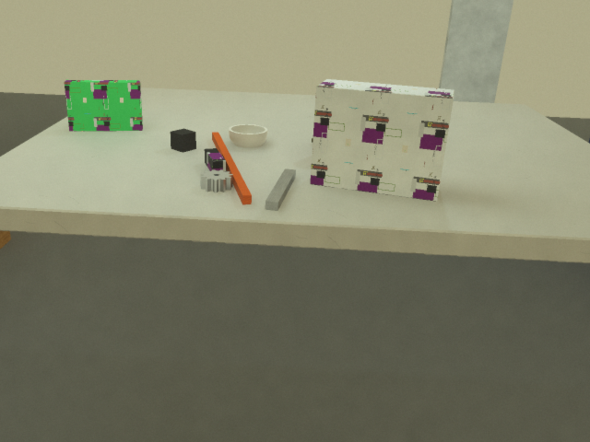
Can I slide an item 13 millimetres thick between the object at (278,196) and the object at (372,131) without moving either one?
yes

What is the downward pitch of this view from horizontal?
23°

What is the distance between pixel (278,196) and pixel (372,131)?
139 millimetres

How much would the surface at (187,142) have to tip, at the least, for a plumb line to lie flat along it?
0°

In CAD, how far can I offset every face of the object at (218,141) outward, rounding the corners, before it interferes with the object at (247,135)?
13 millimetres

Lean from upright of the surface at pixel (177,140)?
0°

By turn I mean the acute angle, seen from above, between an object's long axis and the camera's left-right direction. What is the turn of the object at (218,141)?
75°

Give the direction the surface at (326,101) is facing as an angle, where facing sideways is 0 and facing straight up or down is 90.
0°

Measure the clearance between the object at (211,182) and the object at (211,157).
22 millimetres

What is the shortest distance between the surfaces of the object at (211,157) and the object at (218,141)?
4 millimetres

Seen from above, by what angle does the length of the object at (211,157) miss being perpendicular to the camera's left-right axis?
20°

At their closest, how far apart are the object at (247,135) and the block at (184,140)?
55 millimetres

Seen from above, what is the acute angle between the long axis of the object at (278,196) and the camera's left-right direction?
80°

